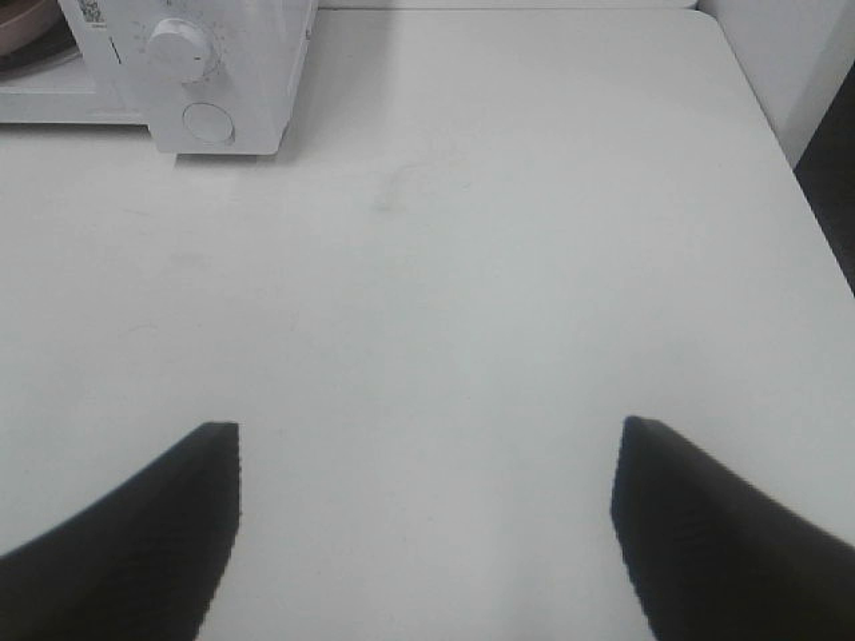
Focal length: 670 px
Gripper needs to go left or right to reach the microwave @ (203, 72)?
For the microwave @ (203, 72), it's left.
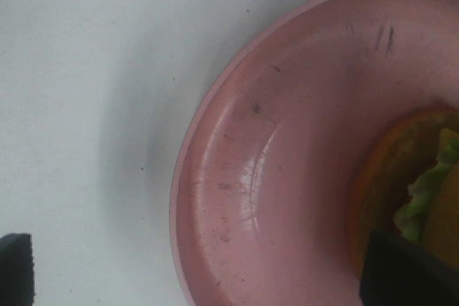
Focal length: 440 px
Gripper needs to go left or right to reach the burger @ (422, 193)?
For the burger @ (422, 193), it's right.
